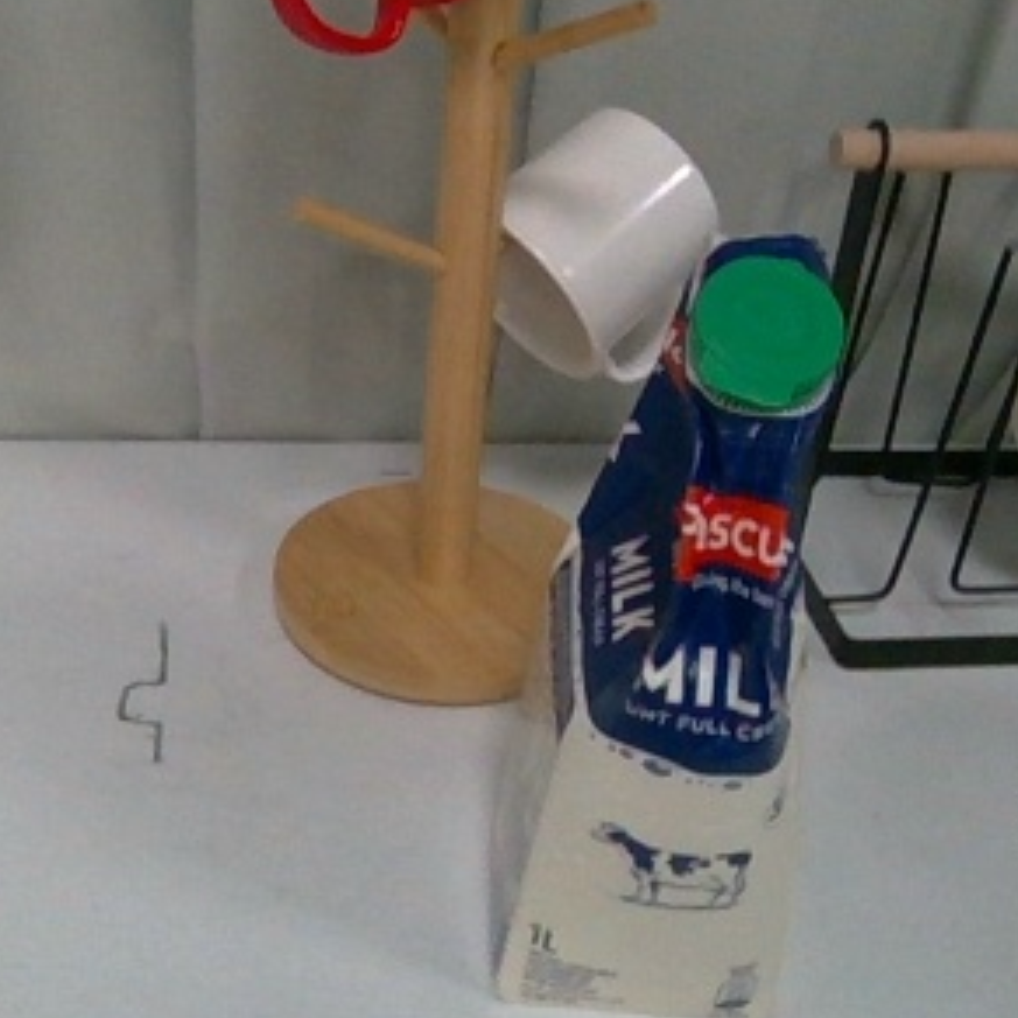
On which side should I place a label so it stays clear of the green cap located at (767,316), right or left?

Left.

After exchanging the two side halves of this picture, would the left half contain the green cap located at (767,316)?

Yes.

